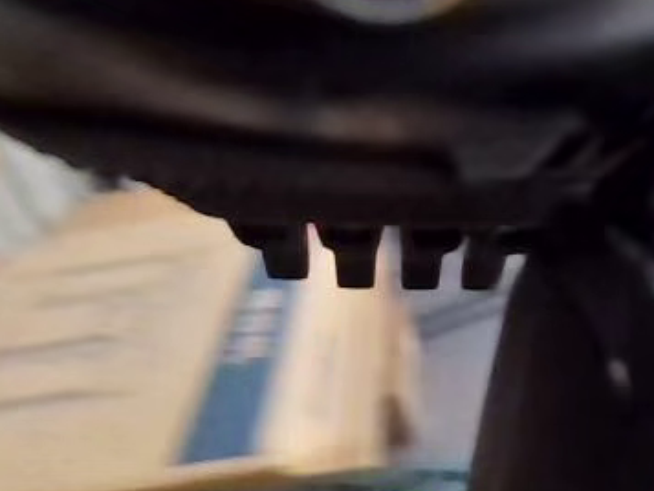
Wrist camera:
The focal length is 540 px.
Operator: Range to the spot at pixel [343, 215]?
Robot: 6.5 centimeters.
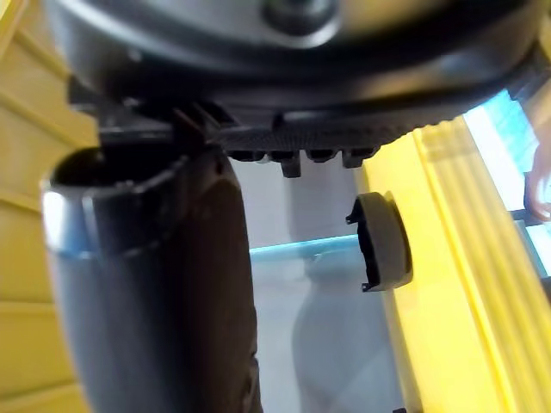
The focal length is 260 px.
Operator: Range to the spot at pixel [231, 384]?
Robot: 6.9 centimeters.
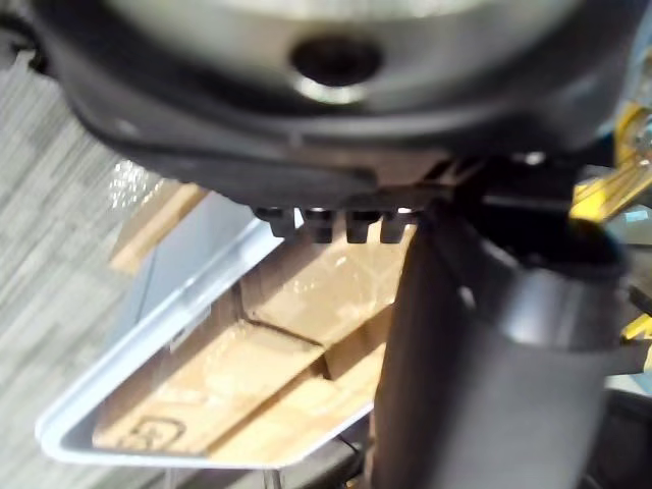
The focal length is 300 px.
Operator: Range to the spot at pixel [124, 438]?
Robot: 35.3 centimeters.
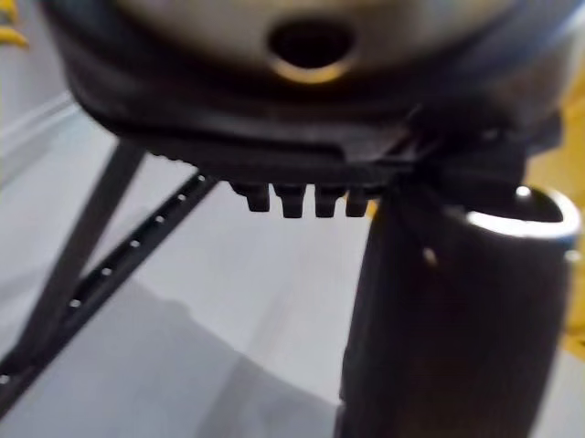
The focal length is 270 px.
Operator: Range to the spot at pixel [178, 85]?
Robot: 4.2 centimeters.
